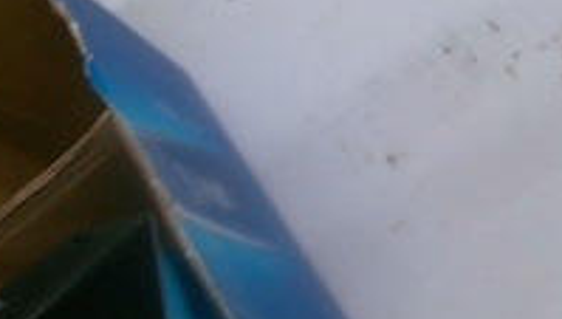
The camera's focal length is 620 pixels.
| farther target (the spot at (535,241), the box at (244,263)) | the spot at (535,241) |
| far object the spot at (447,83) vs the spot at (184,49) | the spot at (184,49) |
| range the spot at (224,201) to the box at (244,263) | 1.6 in |
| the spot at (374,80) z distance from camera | 15.2 in |
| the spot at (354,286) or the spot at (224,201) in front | the spot at (224,201) |
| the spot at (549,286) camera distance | 13.1 in |
